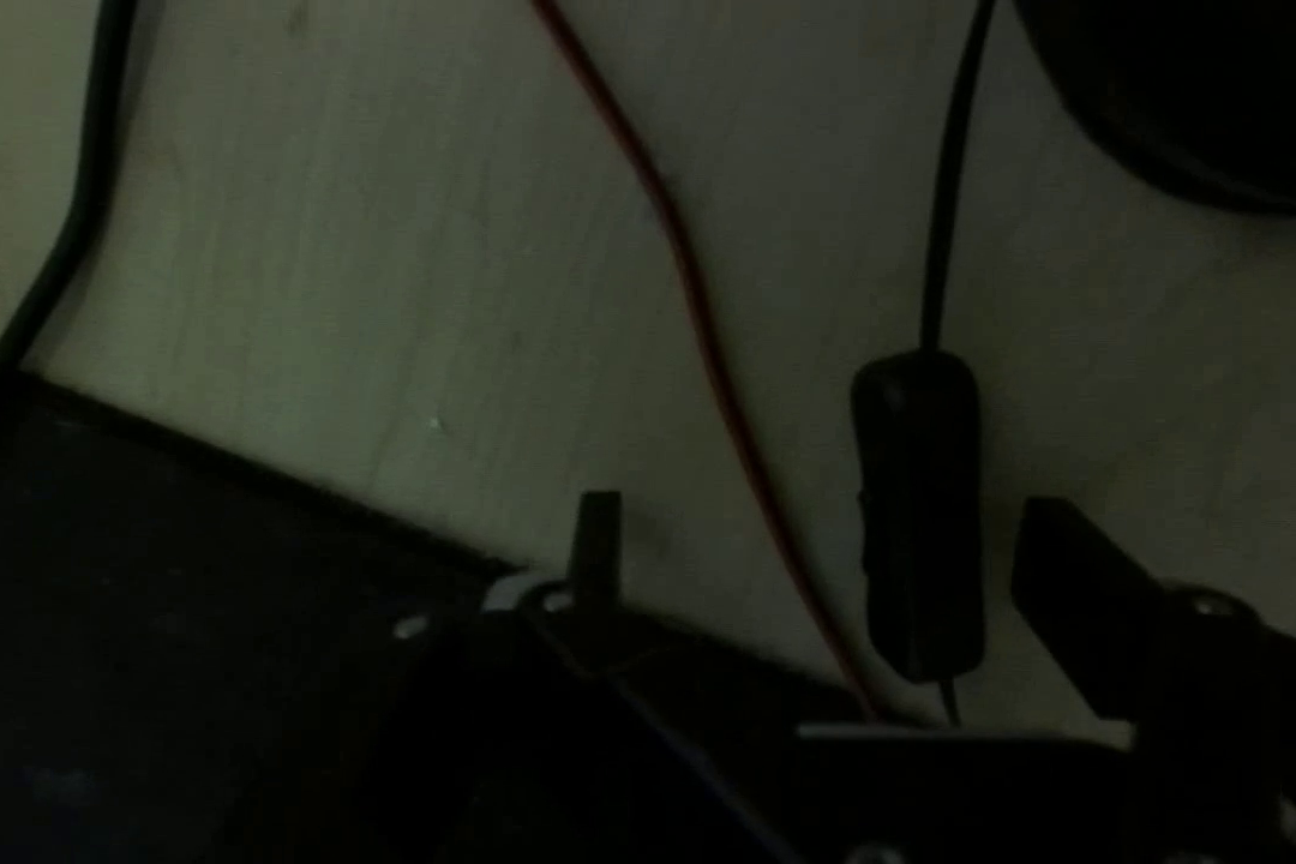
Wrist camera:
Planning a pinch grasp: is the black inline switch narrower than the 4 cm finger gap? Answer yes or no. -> yes
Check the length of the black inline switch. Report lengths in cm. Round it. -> About 6 cm, I think.
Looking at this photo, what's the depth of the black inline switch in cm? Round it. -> That's 14 cm.
